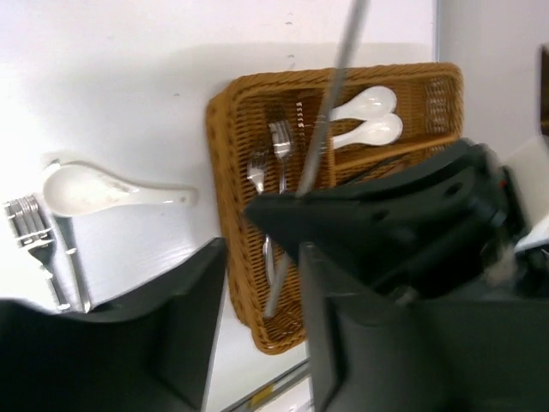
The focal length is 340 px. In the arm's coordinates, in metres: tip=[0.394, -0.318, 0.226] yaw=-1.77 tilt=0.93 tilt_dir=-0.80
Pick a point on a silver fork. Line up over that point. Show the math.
Silver fork: at (260, 154)
Where the gripper would land: (137, 198)
Gap right in the picture: about 0.127 m
Gap up in the picture: about 0.039 m
Picture right, in the arm's axes = (cos(yaw), sin(yaw)) = (cos(-1.77), sin(-1.77)) = (-0.198, -0.980)
Picture up, in the arm's axes = (-sin(yaw), cos(yaw)) = (0.980, -0.198)
Move = gap right * picture right + gap up * picture up = 0.127 * (-0.198, -0.980) + 0.039 * (0.980, -0.198) = (0.013, -0.132) m
Target = tip + move = (0.394, -0.318) + (0.013, -0.132) = (0.407, -0.450) m
Distance to move = sqrt(0.013^2 + (-0.132)^2) = 0.133 m
Lined up already (within 0.02 m)? 0.133 >= 0.02, so no
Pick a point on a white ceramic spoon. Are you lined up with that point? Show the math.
White ceramic spoon: at (79, 189)
Where the gripper would land: (137, 198)
Gap right in the picture: about -0.047 m
Gap up in the picture: about 0.012 m
Picture right, in the arm's axes = (cos(yaw), sin(yaw)) = (cos(-1.77), sin(-1.77)) = (-0.198, -0.980)
Picture up, in the arm's axes = (-sin(yaw), cos(yaw)) = (0.980, -0.198)
Move = gap right * picture right + gap up * picture up = -0.047 * (-0.198, -0.980) + 0.012 * (0.980, -0.198) = (0.021, 0.044) m
Target = tip + move = (0.394, -0.318) + (0.021, 0.044) = (0.415, -0.274) m
Distance to move = sqrt(0.021^2 + 0.044^2) = 0.049 m
Lined up (within 0.02 m)? 0.049 >= 0.02, so no
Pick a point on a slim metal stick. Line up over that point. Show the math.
Slim metal stick: at (357, 17)
Where the gripper would land: (137, 198)
Gap right in the picture: about 0.276 m
Gap up in the picture: about 0.213 m
Picture right, in the arm's axes = (cos(yaw), sin(yaw)) = (cos(-1.77), sin(-1.77)) = (-0.198, -0.980)
Picture up, in the arm's axes = (-sin(yaw), cos(yaw)) = (0.980, -0.198)
Move = gap right * picture right + gap up * picture up = 0.276 * (-0.198, -0.980) + 0.213 * (0.980, -0.198) = (0.154, -0.313) m
Target = tip + move = (0.394, -0.318) + (0.154, -0.313) = (0.548, -0.631) m
Distance to move = sqrt(0.154^2 + (-0.313)^2) = 0.349 m
Lined up already (within 0.02 m)? 0.349 >= 0.02, so no
